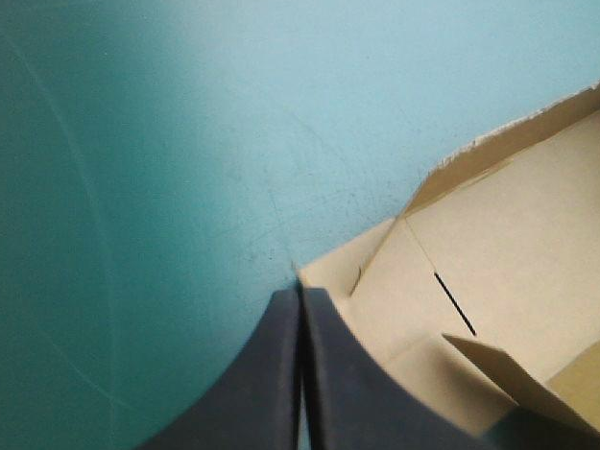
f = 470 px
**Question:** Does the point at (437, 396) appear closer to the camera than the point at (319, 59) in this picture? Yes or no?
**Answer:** Yes.

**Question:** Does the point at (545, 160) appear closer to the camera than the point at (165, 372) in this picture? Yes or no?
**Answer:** No.

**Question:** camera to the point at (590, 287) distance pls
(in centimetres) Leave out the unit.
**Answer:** 41.7

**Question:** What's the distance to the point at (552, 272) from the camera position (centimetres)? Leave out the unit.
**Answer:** 42.0

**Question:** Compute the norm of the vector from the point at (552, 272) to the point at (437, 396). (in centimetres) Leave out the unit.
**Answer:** 14.8

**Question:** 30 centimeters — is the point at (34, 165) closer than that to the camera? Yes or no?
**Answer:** No.

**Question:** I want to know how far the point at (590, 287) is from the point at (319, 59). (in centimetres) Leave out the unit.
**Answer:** 33.3

